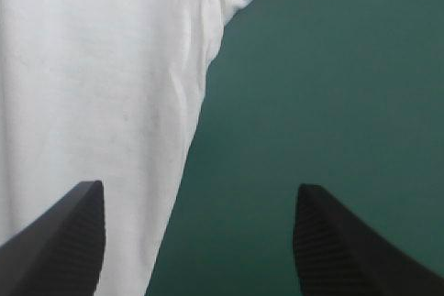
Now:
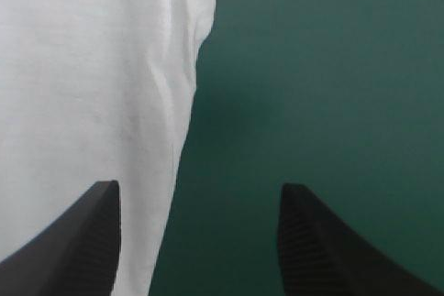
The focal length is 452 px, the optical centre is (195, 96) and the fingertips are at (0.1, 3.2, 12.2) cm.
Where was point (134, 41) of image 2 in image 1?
[160, 57]
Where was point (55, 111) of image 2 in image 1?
[93, 109]
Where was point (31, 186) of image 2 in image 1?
[69, 168]
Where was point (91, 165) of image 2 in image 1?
[117, 154]
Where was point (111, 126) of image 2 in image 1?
[136, 123]
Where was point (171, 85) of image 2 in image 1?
[186, 92]
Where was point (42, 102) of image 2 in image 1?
[84, 101]
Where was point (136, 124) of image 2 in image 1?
[156, 122]
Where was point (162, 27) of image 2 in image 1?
[183, 47]
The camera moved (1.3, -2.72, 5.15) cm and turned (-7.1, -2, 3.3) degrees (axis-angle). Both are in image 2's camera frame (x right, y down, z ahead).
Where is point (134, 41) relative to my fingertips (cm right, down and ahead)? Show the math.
In image 1: (160, 57)
Lens distortion: small
With the camera's turn undone = (160, 57) rotated by (7.1, 2, -3.3) degrees = (171, 2)
Disparity in y = 2 − 41 = -39 px
Pixels from centre = 2 − 96 = -94 px
Depth = (focal length × move down − pixels from centre × move ahead) ÷ disparity = (452 × (-2.72) − (-94) × 5.15) ÷ (-39) = (-1229.44 − (-484.1)) ÷ (-39) = -745.34 ÷ (-39) = 19.1 cm
Right of the camera = (x − centre x) × depth ÷ focal length = (134 − 195) × 19.1 ÷ 452 = -2.6 cm
Down from the camera = (y − centre y) × depth ÷ focal length = (41 − 96) × 19.1 ÷ 452 = -2.3 cm
From the fingertips = (right, down, depth) − fingertips = (-2.6, -2.3, 19.1) − (0.1, 3.2, 12.2) = (-2.7, -5.5, 6.9) cm
Between the fingers? no
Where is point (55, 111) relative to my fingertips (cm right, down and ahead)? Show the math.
In image 1: (93, 109)
Lens distortion: small
With the camera's turn undone = (93, 109) rotated by (7.1, 2, -3.3) degrees = (108, 58)
Disparity in x = 108 − 55 = 53 px
Pixels from centre = 108 − 195 = -87 px
Depth = (focal length × move right − pixels from centre × move ahead) ÷ disparity = (452 × 1.3 − (-87) × 5.15) ÷ 53 = (587.6 − (-448.05)) ÷ 53 = 1035.65 ÷ 53 = 19.5 cm
Right of the camera = (x − centre x) × depth ÷ focal length = (55 − 195) × 19.5 ÷ 452 = -6.0 cm
Down from the camera = (y − centre y) × depth ÷ focal length = (111 − 96) × 19.5 ÷ 452 = 0.6 cm
From the fingertips = (right, down, depth) − fingertips = (-6.0, 0.6, 19.5) − (0.1, 3.2, 12.2) = (-6.1, -2.6, 7.3) cm
Between the fingers? no
